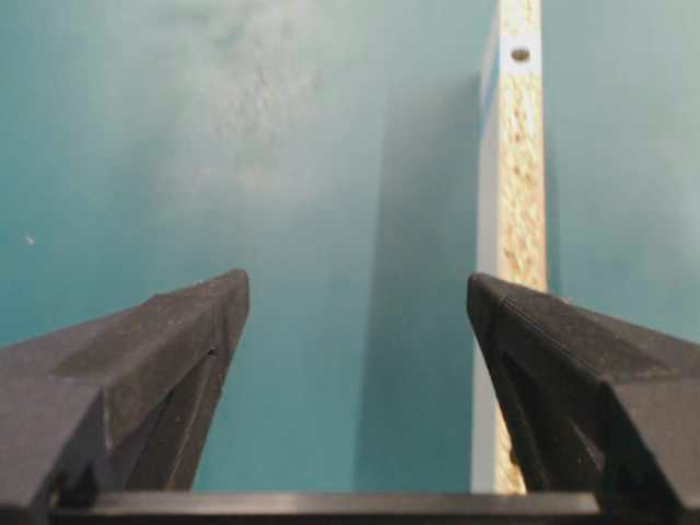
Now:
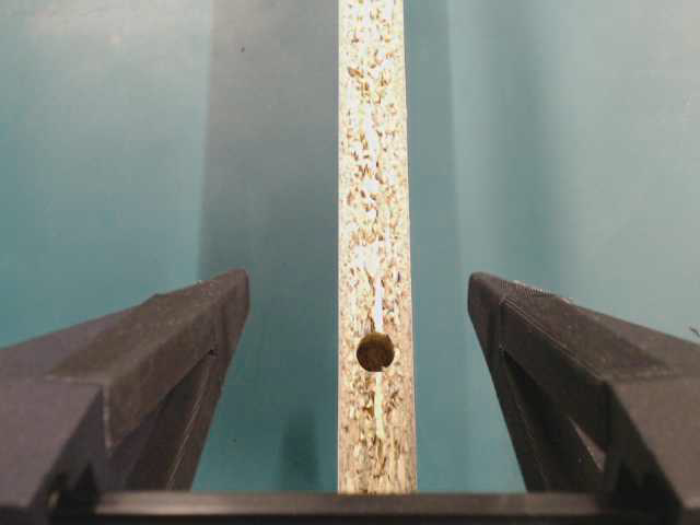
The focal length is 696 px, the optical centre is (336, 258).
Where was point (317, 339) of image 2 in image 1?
[454, 438]
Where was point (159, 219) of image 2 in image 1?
[337, 335]
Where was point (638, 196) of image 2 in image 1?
out of view
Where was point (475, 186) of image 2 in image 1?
hidden
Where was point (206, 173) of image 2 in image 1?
[372, 303]
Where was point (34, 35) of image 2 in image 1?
[247, 187]
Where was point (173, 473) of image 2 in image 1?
on the gripper
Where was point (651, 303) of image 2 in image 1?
out of view
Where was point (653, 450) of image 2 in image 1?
on the gripper
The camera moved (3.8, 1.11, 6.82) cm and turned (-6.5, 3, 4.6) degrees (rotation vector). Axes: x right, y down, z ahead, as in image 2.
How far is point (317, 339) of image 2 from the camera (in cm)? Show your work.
In image 1: (454, 438)
Lens distortion: small
Corrected for the turn = (454, 438) rotated by (6.5, -3, -4.6) degrees = (425, 347)
Shift in x = 425 − 317 = 108 px
Pixels from centre = 425 − 336 = 89 px
Depth = (focal length × move right − pixels from centre × move ahead) ÷ shift = (696 × 3.8 − 89 × 6.82) ÷ 108 = (2644.8 − 606.98) ÷ 108 = 2037.82 ÷ 108 = 18.9 cm
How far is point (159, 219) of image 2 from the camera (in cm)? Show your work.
In image 1: (337, 335)
Lens distortion: small
Corrected for the turn = (337, 335) rotated by (6.5, -3, -4.6) degrees = (304, 257)
Shift in x = 304 − 159 = 145 px
Pixels from centre = 304 − 336 = -32 px
Depth = (focal length × move right − pixels from centre × move ahead) ÷ shift = (696 × 3.8 − (-32) × 6.82) ÷ 145 = (2644.8 − (-218.24)) ÷ 145 = 2863.04 ÷ 145 = 19.7 cm
